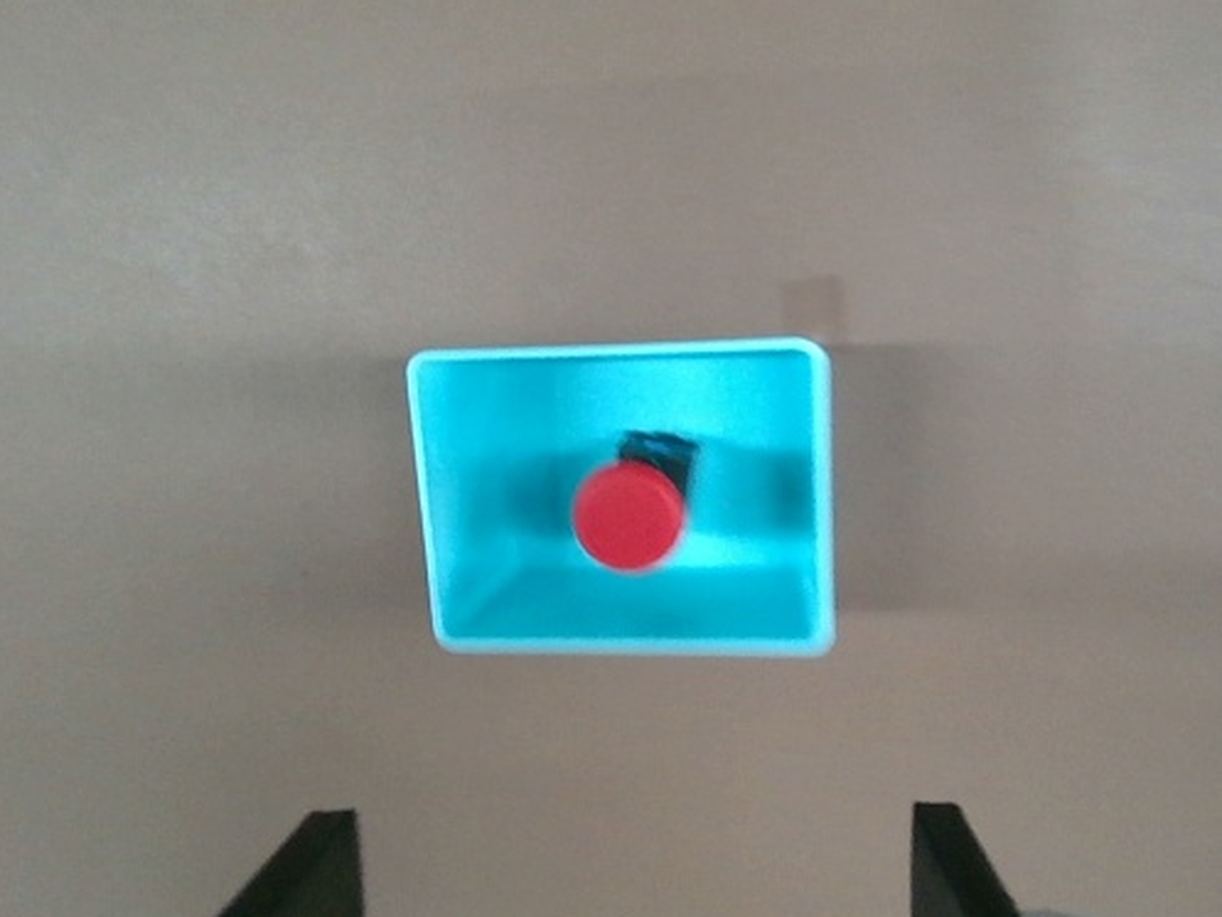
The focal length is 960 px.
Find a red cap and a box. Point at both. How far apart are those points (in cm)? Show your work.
Red cap: at (630, 517), depth ≈ 32.6 cm
Box: at (620, 377), depth ≈ 39.5 cm
Gap across the image ≈ 5.5 cm
Depth gap = 39.5 − 32.6 = 6.9 cm
Straight-line distance = √(gap across the image² + depth gap²) = √(5.5² + 6.9²) = 8.8 cm
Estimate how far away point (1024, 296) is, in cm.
37.1
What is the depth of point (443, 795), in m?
0.45
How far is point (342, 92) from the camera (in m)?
0.39
